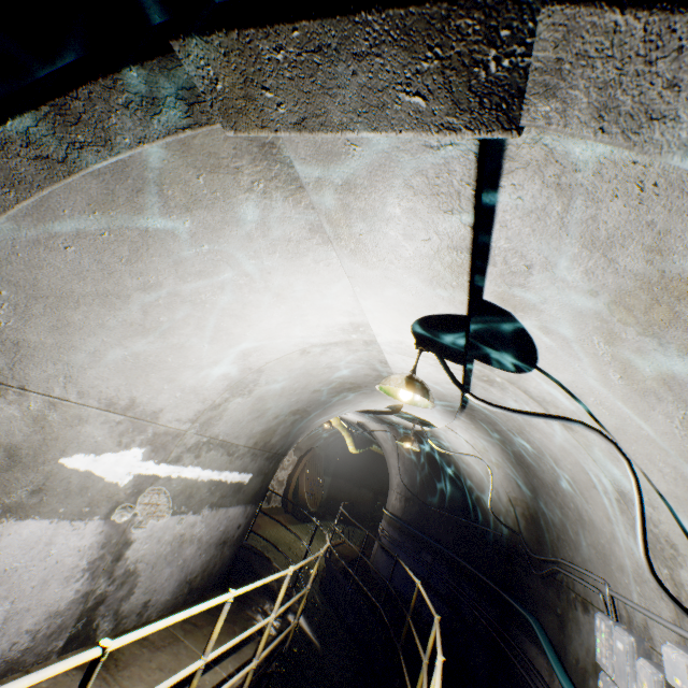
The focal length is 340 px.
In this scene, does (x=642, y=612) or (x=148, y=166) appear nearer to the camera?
(x=148, y=166)

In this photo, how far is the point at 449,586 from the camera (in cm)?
709

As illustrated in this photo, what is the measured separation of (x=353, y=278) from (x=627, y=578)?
3.28 meters

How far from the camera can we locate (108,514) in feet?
10.8

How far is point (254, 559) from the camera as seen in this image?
7254 mm

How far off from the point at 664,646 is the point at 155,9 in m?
4.11

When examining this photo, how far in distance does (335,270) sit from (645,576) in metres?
3.17

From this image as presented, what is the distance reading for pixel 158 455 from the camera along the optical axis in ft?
11.8

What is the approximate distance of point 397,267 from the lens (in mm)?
2021

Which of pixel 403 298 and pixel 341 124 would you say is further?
pixel 403 298

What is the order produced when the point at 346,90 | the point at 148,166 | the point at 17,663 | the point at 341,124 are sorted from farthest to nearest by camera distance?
the point at 17,663 > the point at 148,166 > the point at 341,124 > the point at 346,90

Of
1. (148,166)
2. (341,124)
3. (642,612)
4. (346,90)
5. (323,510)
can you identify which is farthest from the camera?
(323,510)

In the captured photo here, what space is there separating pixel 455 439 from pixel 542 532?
6.95 ft

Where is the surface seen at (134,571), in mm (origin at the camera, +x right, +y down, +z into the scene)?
(-2296, 2497, 3777)

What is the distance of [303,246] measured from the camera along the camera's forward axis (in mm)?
2316

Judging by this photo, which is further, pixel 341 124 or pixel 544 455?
pixel 544 455

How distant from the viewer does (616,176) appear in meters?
1.08

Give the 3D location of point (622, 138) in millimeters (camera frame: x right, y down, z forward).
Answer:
(641, -473, 790)

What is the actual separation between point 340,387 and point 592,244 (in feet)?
13.2

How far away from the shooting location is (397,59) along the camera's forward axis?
89cm

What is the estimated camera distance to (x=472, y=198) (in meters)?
1.37

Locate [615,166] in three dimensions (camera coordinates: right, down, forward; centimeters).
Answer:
(84, -55, 106)

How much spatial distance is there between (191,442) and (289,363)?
1420 millimetres
